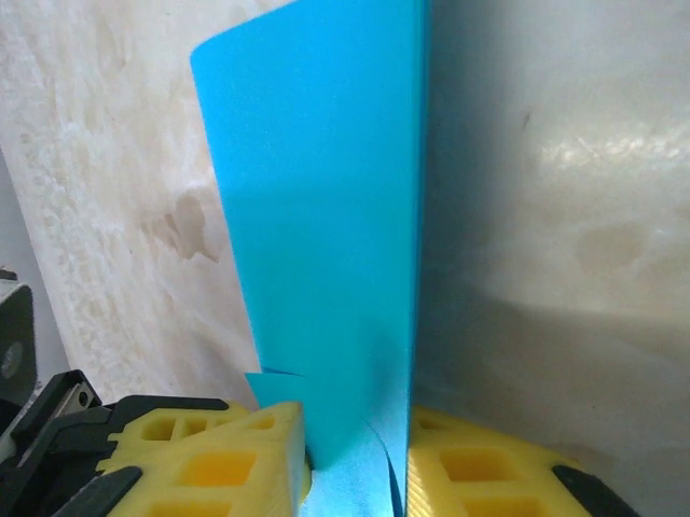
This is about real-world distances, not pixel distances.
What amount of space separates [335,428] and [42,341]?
675 mm

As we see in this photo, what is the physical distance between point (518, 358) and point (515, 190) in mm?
32

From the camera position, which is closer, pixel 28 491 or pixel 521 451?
pixel 521 451

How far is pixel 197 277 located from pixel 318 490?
97 millimetres

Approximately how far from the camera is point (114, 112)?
0.201 meters

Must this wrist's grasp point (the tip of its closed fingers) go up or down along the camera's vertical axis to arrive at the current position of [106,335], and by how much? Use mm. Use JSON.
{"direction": "down", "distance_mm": 27}

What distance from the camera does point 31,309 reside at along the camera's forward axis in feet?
0.427

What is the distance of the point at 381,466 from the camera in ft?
0.351

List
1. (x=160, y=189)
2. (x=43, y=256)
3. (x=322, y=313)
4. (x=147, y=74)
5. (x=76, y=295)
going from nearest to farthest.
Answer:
(x=322, y=313) → (x=147, y=74) → (x=160, y=189) → (x=76, y=295) → (x=43, y=256)

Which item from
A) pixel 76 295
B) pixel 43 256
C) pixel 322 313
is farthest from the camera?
pixel 43 256

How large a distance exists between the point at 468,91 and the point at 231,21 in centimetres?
7.8

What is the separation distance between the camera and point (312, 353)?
12.5cm

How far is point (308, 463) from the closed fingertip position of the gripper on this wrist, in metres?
0.057

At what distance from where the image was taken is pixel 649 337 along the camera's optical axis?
0.207 ft

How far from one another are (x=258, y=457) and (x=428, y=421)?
0.032 m

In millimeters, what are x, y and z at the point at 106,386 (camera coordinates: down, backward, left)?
(126, -429, 244)

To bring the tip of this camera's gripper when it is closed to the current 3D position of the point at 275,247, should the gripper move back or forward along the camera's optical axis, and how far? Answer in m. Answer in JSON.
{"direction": "forward", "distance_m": 0.028}

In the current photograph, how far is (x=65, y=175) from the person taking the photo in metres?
0.314

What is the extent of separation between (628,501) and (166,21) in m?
0.180

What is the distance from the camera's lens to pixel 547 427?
0.262 ft

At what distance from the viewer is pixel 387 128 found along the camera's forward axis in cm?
8.0

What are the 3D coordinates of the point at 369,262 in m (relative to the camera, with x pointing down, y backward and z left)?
(0.000, -0.097, -0.005)

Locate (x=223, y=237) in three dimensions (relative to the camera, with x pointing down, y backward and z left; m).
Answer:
(-0.009, -0.154, 0.044)

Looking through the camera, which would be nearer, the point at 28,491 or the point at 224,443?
the point at 224,443

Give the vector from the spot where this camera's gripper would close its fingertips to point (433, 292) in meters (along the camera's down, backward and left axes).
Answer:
(-0.029, 0.003, -0.018)

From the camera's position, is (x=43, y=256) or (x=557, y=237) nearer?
(x=557, y=237)

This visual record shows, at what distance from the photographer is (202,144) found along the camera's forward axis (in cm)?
14.7
